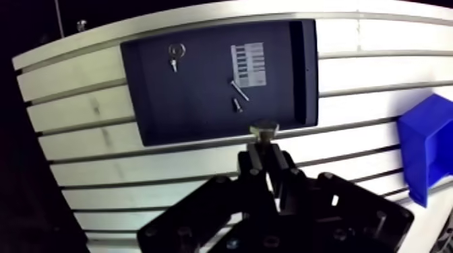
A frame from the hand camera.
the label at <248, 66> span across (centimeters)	3.5
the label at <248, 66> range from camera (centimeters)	28.6
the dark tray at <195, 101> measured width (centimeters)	12.9
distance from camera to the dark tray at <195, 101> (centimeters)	30.2
